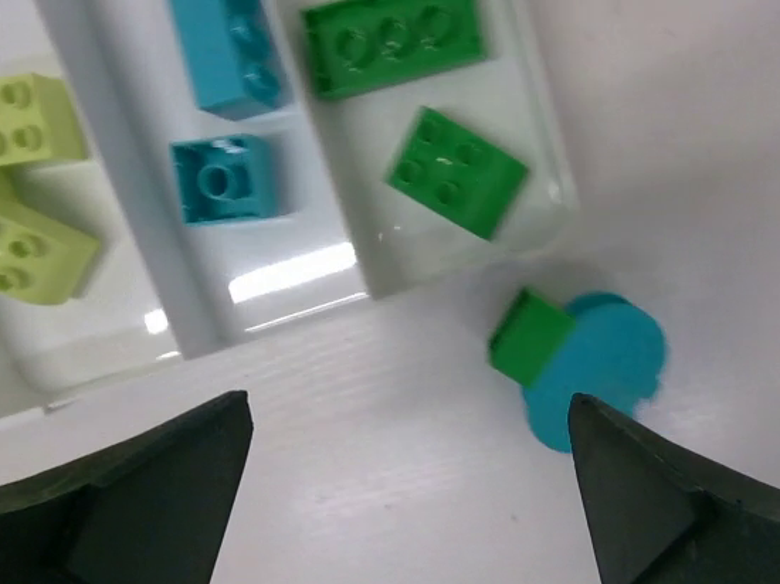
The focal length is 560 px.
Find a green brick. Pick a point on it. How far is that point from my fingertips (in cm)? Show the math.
Where the fingertips would meet: pixel (407, 407), depth ≈ 14.9 cm
Green brick: pixel (455, 173), depth ≈ 20.5 cm
Forward = object depth − fingertip depth = 20.5 − 14.9 = 5.6 cm
Right of the fingertips ≈ 1.6 cm
Down from the fingertips ≈ -7.9 cm
Straight-line distance = √(forward² + right² + down²) = √(5.6² + 1.6² + (-7.9)²) = 9.8 cm
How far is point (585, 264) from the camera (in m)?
0.23
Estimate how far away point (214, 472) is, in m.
0.12
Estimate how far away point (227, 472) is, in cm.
13.4
